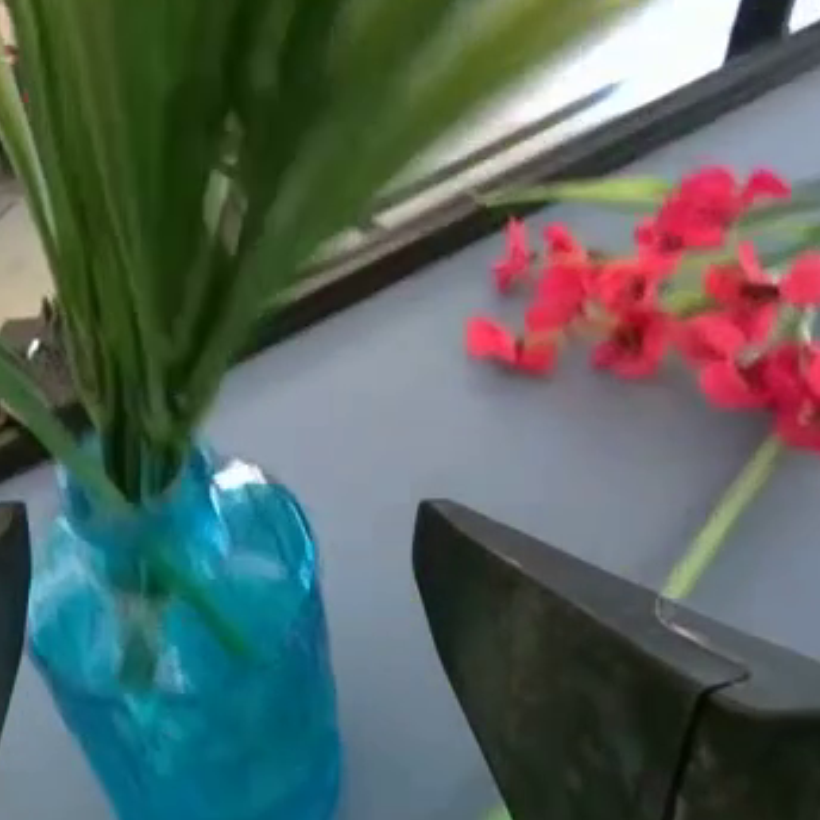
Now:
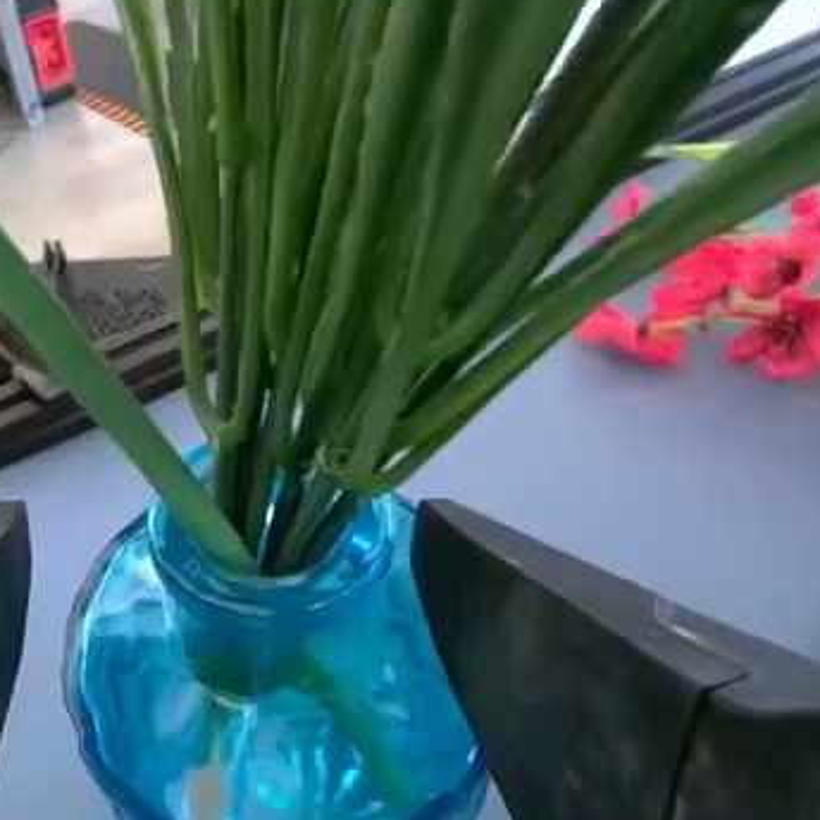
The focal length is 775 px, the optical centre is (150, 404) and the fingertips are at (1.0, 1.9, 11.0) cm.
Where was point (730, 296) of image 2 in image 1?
[584, 312]
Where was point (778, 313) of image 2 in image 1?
[619, 324]
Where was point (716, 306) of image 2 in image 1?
[576, 320]
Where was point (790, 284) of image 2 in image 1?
[638, 300]
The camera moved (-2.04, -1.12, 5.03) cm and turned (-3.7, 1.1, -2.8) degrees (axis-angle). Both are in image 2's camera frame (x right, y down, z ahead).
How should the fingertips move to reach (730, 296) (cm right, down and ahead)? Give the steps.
Same point in image 1: (584, 312)
Lens distortion: small
With the camera's turn undone = (584, 312) rotated by (3.7, -1.1, 2.8) degrees = (574, 283)
Shift in x = 574 - 730 = -156 px
Pixels from centre = 574 - 150 = 424 px
Depth = (focal length × move right - pixels from centre × move ahead) / shift = (775 × (-2.04) - 424 × 5.03) / (-156) = (-1581 - 2132.72) / (-156) = -3713.72 / (-156) = 23.8 cm
Right of the camera ≈ 18.1 cm
Down from the camera ≈ -3.4 cm
Offset = (right, down, depth) - fingertips = (18.1, -3.4, 23.8) - (1.0, 1.9, 11.0) = (17.1, -5.3, 12.8) cm
Would closing now pinch that exact spot? no
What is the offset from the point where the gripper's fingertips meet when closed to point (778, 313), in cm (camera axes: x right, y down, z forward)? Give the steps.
Same point in image 1: (619, 324)
Lens distortion: small
With the camera's turn undone = (619, 324) rotated by (3.7, -1.1, 2.8) degrees = (607, 297)
Shift in x = 607 - 778 = -171 px
Pixels from centre = 607 - 150 = 457 px
Depth = (focal length × move right - pixels from centre × move ahead) / shift = (775 × (-2.04) - 457 × 5.03) / (-171) = (-1581 - 2298.71) / (-171) = -3879.71 / (-171) = 22.7 cm
Right of the camera ≈ 18.7 cm
Down from the camera ≈ -2.7 cm
Offset = (right, down, depth) - fingertips = (18.7, -2.7, 22.7) - (1.0, 1.9, 11.0) = (17.7, -4.6, 11.7) cm
Would closing now pinch that exact spot? no
